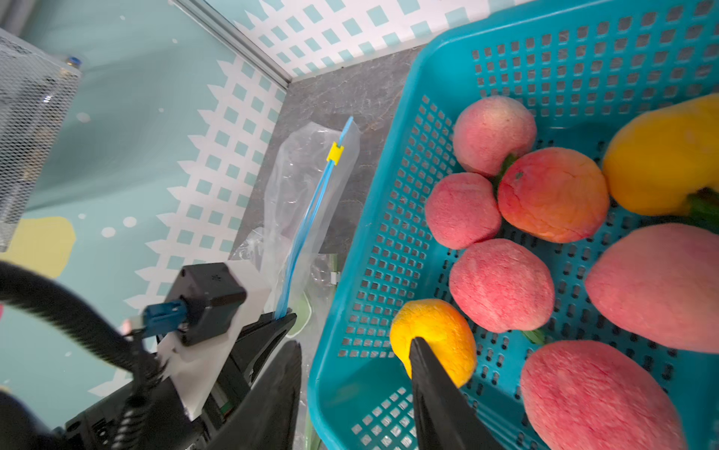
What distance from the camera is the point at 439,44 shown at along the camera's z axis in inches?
9.34

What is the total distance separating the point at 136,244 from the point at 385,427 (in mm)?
606

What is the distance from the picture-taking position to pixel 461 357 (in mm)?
203

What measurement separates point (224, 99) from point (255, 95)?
0.08m

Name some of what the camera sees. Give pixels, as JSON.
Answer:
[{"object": "yellow slider", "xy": [334, 153]}]

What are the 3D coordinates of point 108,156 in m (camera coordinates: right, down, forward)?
(-0.480, -0.111, 0.491)

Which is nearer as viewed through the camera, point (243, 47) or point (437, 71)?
point (437, 71)

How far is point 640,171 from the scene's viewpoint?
16.5cm

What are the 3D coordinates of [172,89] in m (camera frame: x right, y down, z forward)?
(-0.395, -0.260, 0.546)

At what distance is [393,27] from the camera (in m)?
0.44

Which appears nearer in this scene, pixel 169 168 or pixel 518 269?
pixel 518 269

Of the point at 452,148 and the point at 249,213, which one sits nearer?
the point at 452,148

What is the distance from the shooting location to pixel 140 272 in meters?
0.56

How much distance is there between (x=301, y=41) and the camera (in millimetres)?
553

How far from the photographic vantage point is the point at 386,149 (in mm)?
245

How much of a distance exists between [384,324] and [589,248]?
19.3cm

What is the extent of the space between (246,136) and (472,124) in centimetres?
60.6

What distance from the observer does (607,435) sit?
13.6 centimetres
